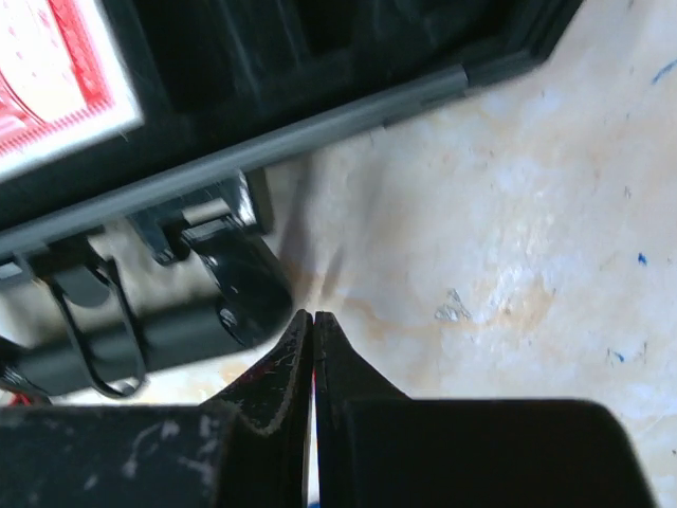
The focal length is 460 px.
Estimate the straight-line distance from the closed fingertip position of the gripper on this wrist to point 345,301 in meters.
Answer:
0.02

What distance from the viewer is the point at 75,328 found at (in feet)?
0.53

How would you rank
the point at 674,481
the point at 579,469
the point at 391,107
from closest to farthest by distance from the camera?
the point at 579,469 → the point at 391,107 → the point at 674,481

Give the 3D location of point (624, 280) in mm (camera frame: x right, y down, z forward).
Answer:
(93, 9, 149)

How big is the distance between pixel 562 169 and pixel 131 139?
0.13 metres

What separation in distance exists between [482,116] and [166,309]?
128mm

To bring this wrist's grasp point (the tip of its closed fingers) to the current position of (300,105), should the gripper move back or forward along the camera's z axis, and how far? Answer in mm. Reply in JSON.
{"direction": "back", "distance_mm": 28}

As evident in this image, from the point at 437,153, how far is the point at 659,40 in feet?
0.23

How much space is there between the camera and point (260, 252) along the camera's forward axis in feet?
0.47

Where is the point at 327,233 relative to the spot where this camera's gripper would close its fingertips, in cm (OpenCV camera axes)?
(0.3, -2.9, 1.2)

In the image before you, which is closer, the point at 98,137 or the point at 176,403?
the point at 98,137

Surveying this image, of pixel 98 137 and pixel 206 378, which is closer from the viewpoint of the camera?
pixel 98 137

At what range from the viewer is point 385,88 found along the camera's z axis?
118 mm

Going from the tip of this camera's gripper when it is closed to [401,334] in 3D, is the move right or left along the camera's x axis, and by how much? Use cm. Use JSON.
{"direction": "right", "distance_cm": 3.0}

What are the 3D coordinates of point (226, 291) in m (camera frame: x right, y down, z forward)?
(-0.036, 0.012, 0.148)

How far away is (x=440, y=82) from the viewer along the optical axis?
0.359 feet

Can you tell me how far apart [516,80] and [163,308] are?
0.483 ft

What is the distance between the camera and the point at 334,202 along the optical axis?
0.16 meters

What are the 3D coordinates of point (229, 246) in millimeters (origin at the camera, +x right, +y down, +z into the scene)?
(-34, -2, 140)

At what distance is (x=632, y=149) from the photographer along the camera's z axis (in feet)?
0.46

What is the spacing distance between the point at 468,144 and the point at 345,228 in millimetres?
49

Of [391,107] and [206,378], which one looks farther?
[206,378]

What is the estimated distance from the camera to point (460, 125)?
0.479 ft

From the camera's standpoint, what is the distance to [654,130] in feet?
0.45

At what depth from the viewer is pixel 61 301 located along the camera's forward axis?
0.15 metres

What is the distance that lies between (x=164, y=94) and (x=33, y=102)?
40mm

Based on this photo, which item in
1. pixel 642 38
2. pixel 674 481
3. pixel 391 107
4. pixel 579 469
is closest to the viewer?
pixel 579 469
